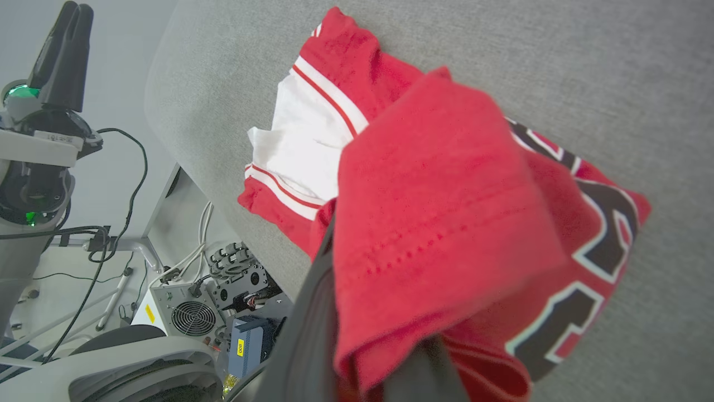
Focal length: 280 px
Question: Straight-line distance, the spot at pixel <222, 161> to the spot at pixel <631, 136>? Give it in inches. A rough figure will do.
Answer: 13 in

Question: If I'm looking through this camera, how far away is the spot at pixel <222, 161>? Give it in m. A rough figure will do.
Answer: 0.31 m

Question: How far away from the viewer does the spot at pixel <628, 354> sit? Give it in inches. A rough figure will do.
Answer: 5 in

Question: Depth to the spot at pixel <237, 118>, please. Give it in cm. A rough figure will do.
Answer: 30 cm

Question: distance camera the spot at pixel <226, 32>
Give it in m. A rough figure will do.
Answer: 0.34 m

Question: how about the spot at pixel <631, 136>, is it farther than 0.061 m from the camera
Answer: yes

